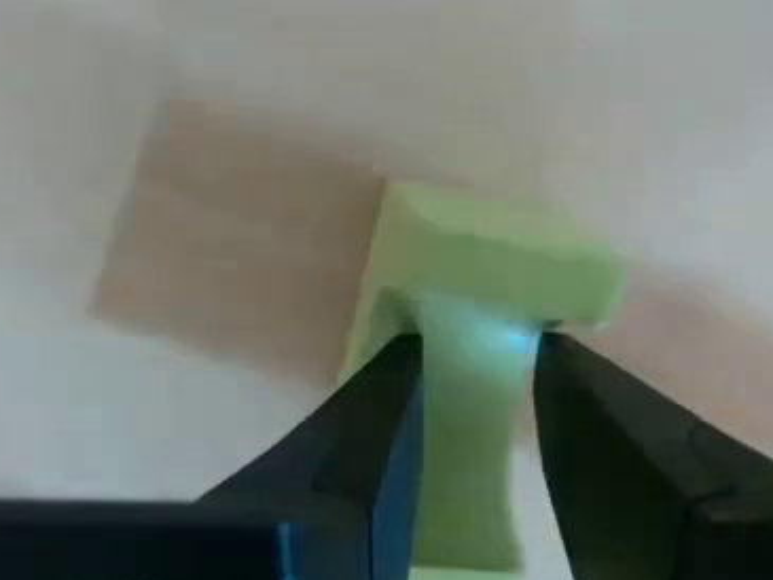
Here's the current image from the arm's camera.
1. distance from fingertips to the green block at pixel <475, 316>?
roughly 15mm
